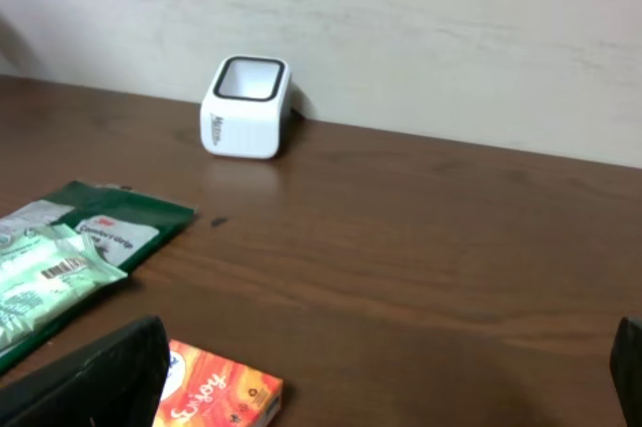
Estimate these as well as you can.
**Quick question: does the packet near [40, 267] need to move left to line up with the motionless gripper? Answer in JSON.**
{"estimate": false}

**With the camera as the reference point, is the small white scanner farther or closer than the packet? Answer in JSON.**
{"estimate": "farther"}

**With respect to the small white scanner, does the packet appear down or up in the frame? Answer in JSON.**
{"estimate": "down"}

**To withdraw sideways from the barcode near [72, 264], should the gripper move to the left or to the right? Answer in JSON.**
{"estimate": "right"}

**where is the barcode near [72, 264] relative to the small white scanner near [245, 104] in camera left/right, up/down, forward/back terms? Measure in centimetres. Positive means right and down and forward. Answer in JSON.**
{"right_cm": -5.7, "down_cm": 14.6, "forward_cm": -18.9}

